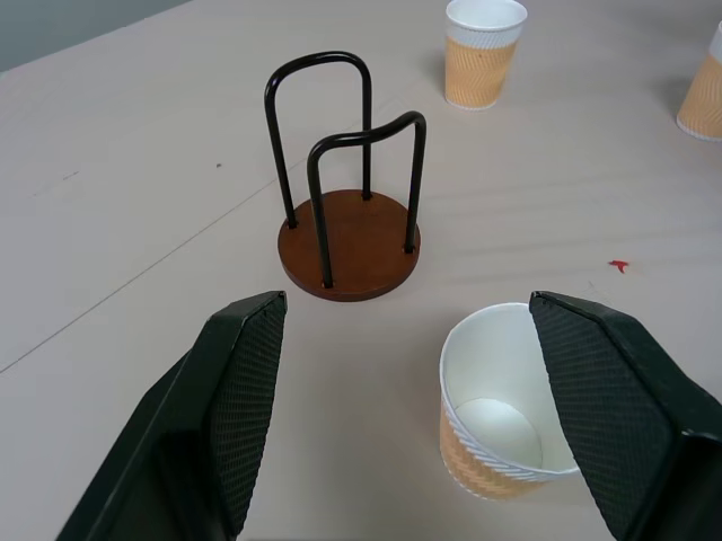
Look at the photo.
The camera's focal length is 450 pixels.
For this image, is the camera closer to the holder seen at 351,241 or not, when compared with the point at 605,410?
no
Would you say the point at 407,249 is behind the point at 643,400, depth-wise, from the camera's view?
yes
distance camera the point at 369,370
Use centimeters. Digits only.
27.9
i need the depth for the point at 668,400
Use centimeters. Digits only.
6.1
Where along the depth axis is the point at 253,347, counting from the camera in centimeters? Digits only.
7.9
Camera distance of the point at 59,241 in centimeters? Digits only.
36.6
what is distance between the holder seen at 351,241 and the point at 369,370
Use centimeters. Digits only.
10.1
